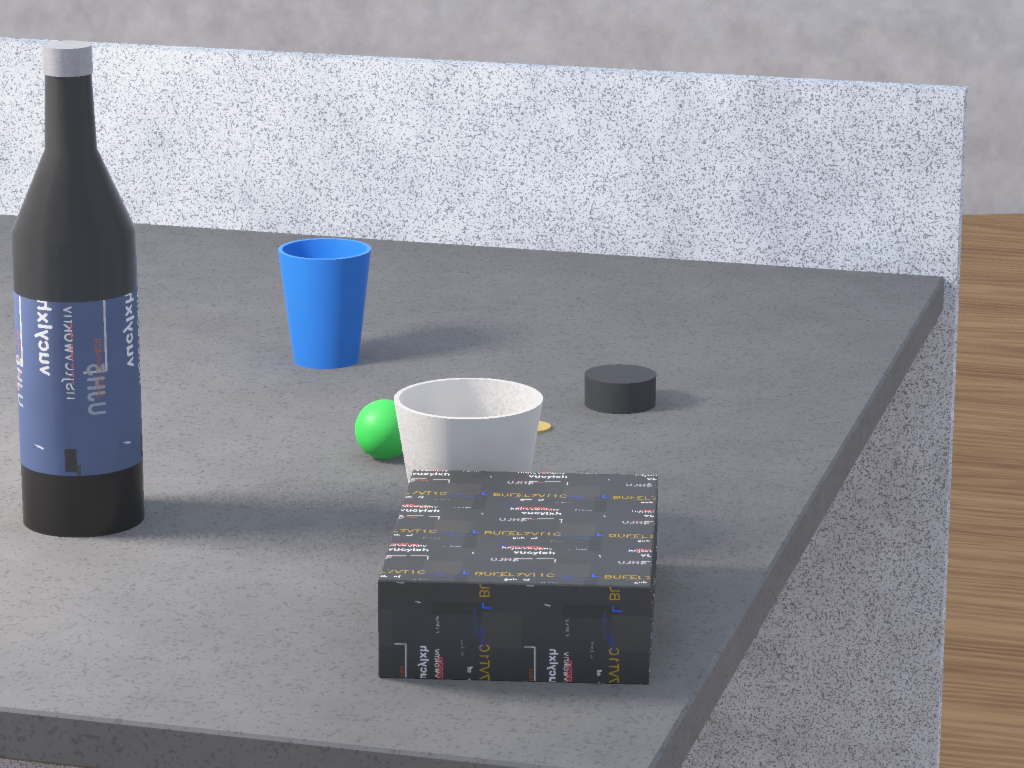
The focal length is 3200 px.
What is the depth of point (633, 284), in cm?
260.6
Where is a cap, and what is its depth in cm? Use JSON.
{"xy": [620, 389], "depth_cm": 224.1}
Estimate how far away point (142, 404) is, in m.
2.27
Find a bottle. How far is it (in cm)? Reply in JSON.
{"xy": [76, 323], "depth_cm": 194.4}
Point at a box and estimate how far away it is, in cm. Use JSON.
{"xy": [521, 578], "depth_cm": 173.9}
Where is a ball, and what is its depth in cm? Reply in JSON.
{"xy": [379, 430], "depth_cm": 211.9}
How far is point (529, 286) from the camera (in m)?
2.60
